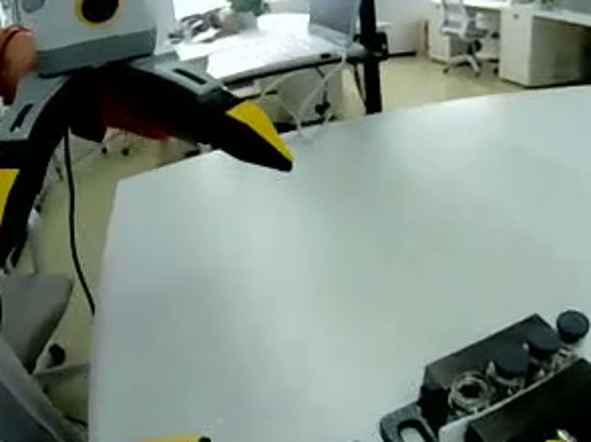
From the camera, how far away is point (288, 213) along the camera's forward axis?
444 mm

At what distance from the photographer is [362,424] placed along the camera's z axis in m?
0.226

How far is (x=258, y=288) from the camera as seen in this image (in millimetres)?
350

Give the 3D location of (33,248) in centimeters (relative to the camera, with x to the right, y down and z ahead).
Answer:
(-76.4, 6.5, 106.5)

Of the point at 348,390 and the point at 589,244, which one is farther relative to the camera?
the point at 589,244

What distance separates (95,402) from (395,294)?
0.242m

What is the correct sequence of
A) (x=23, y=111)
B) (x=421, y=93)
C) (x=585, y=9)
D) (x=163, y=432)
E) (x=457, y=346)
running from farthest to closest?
(x=585, y=9)
(x=421, y=93)
(x=457, y=346)
(x=163, y=432)
(x=23, y=111)

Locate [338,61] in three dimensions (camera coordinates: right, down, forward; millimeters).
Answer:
(66, -269, 680)

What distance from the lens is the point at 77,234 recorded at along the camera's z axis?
207.8cm

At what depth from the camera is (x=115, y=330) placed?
1.080 feet

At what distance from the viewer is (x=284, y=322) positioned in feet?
1.021

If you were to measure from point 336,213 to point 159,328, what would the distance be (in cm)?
20.7

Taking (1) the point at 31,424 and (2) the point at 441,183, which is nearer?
(1) the point at 31,424

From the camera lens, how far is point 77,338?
1387mm

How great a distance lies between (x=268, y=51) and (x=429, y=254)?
0.576m

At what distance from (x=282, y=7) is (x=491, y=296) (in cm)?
431.3

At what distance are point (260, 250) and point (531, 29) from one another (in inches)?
147.27

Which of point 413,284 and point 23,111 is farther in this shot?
point 413,284

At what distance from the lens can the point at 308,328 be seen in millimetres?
301

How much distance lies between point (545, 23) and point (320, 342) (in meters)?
3.942

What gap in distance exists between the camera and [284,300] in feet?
1.087

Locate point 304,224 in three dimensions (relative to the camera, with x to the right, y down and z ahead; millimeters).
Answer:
(9, 3, 425)

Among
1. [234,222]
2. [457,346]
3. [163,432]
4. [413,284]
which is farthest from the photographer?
[234,222]
